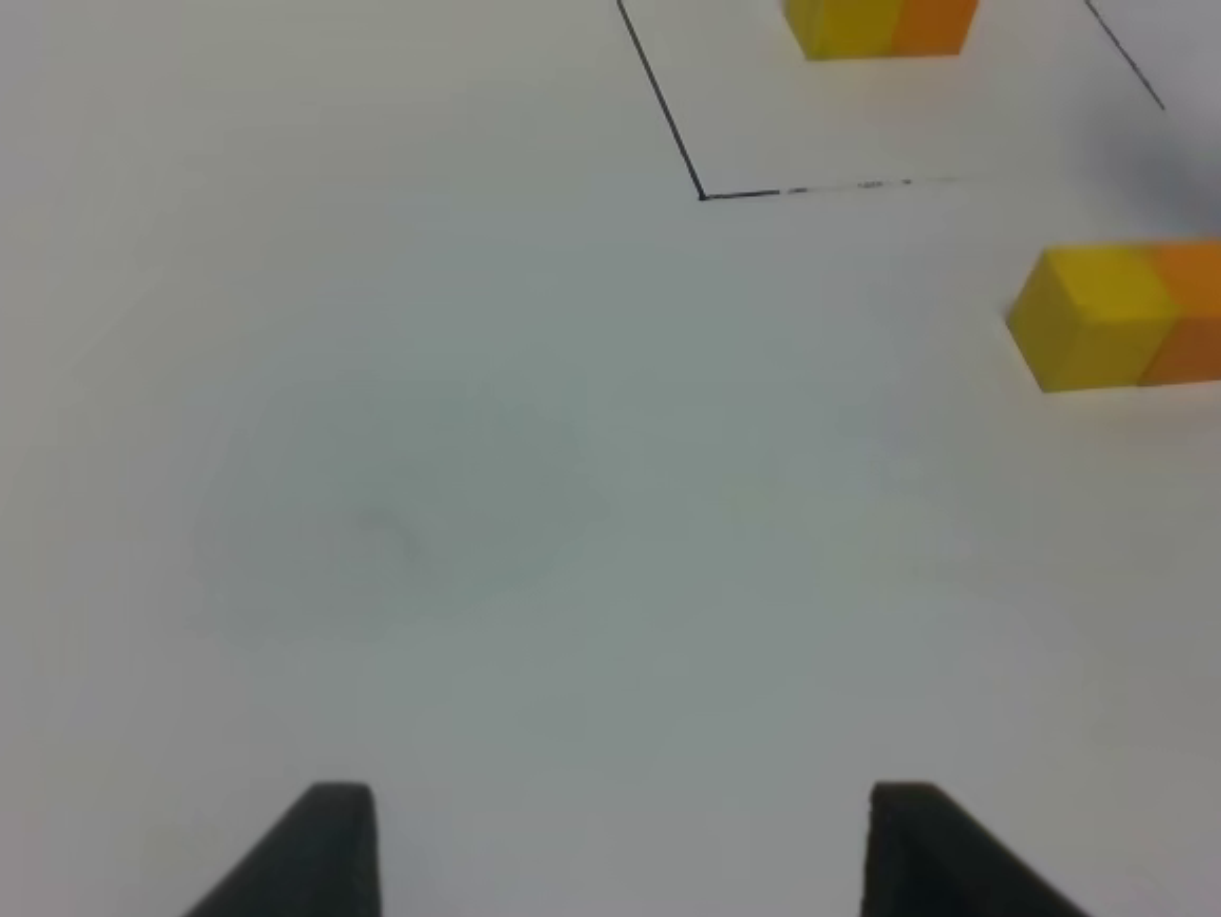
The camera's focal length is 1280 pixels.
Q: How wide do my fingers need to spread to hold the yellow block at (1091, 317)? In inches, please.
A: Maybe 2.5 in.
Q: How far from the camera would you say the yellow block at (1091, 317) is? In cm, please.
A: 45.9 cm or so.
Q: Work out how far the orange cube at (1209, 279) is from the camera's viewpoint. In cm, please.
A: Roughly 46.9 cm.
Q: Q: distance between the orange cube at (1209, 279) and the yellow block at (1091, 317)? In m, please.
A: Looks like 0.049 m.
